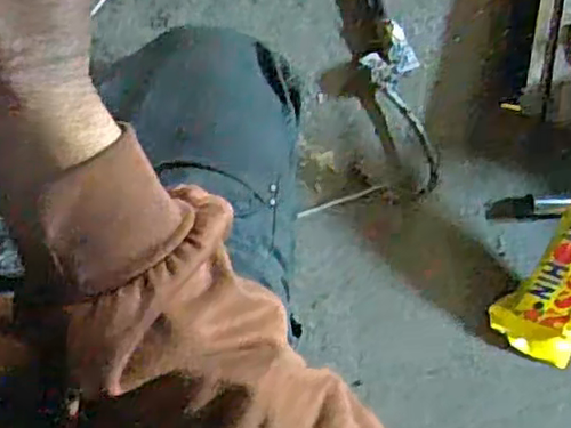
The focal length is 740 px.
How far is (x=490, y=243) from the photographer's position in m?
0.758

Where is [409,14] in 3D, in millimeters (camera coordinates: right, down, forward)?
(121, -197, 738)

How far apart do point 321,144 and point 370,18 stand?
0.430 ft

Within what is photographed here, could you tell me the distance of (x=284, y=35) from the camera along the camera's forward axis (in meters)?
0.724

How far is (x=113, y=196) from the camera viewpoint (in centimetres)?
23.4

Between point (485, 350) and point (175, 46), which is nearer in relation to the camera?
point (175, 46)

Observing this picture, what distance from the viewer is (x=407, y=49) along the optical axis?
0.727m

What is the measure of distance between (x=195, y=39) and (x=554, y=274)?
39.2 cm

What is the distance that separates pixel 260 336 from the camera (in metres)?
0.257

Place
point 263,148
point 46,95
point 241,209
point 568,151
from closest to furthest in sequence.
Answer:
point 46,95
point 241,209
point 263,148
point 568,151

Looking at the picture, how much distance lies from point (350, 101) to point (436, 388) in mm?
295

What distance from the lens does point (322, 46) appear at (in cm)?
72.6

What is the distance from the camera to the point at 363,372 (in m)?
0.734

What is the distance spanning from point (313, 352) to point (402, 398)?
0.334ft

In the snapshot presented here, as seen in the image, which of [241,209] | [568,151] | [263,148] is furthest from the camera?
[568,151]

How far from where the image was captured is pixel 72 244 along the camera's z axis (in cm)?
23.0

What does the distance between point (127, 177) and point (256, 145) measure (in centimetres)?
32.9

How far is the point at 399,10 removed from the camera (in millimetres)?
733

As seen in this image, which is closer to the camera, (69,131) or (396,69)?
(69,131)

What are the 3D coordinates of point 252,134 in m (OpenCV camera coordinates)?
(-0.025, -0.061, 0.567)

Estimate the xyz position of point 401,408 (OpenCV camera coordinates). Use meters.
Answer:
(0.112, 0.189, 0.737)

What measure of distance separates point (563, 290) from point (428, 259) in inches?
4.92

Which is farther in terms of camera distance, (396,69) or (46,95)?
(396,69)
